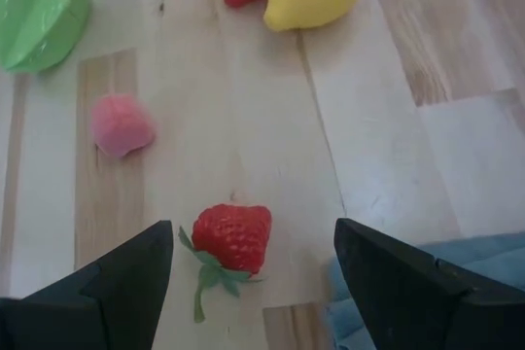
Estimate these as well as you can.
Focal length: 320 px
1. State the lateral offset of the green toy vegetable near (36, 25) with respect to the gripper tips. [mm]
113 left
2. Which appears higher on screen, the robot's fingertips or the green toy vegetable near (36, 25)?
the green toy vegetable near (36, 25)
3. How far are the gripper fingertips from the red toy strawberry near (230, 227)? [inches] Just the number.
0.6
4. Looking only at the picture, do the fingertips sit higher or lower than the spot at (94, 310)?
higher
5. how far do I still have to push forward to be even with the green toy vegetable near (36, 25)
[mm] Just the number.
93
